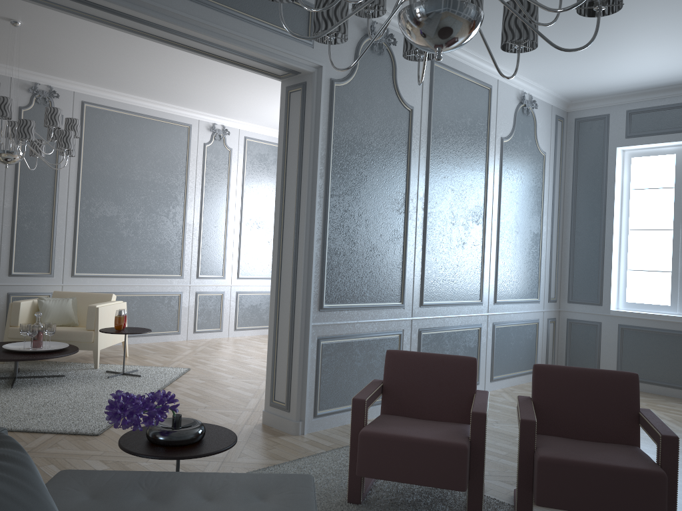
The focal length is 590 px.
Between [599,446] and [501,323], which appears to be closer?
[599,446]

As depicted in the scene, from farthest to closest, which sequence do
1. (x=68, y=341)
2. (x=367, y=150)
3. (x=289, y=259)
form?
(x=68, y=341) → (x=367, y=150) → (x=289, y=259)

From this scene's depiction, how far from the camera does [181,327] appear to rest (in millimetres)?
7019

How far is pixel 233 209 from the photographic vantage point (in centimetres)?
750

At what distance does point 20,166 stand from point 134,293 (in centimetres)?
176

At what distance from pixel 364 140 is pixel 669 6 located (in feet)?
6.79

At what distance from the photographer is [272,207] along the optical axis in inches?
313

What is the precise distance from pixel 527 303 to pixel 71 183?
4704mm

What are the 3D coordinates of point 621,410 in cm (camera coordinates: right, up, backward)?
(123, -72, -259)

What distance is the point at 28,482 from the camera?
1.09 meters

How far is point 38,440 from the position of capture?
3.22 m

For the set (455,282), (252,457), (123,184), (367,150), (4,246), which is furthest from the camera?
(123,184)

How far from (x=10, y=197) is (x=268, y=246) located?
10.4ft

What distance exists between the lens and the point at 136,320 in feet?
21.7

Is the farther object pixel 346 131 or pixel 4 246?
pixel 4 246

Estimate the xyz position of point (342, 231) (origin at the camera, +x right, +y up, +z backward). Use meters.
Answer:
(0.01, 0.08, -3.76)

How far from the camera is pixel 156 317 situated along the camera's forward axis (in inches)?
267

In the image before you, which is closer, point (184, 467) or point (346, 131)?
point (184, 467)

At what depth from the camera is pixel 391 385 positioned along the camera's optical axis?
2889 millimetres

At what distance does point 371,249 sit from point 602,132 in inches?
123

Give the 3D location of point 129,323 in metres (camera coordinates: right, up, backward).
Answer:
(-2.35, -0.87, -6.57)

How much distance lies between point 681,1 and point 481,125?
64.3 inches

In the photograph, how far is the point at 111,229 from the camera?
6.41 meters
